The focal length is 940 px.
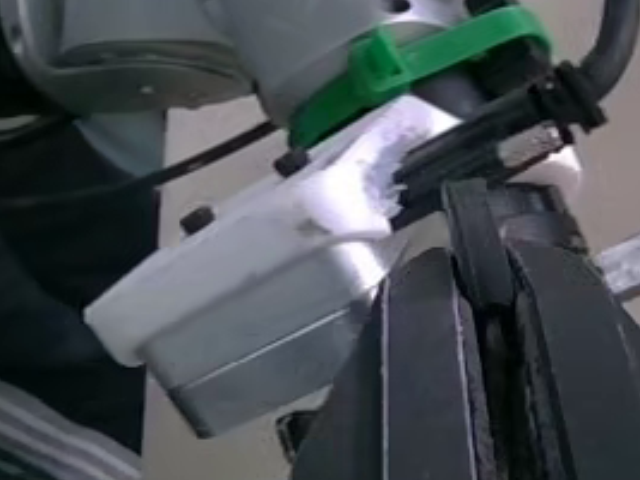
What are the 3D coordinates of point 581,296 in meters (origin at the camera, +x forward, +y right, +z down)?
(0.080, 0.023, 0.005)

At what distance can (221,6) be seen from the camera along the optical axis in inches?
8.62

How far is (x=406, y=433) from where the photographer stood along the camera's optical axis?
0.067m

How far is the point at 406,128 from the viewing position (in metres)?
0.162

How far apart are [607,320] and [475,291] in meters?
0.013

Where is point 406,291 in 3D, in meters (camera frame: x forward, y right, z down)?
(0.084, 0.008, 0.005)

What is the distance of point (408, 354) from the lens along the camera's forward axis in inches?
2.96

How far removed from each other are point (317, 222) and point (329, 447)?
0.218ft

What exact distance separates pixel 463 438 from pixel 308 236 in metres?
0.071

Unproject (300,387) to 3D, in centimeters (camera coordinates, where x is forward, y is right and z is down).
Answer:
(14.5, -0.3, 2.2)

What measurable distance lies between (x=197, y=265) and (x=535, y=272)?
70 mm

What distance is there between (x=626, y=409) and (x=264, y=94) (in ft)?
0.506

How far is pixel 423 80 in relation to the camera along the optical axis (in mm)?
188

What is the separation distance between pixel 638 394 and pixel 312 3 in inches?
5.83

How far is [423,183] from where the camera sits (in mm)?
144

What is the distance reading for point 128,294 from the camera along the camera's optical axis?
0.483 feet

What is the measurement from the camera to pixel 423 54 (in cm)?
19.0

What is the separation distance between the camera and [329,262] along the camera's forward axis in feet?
0.444
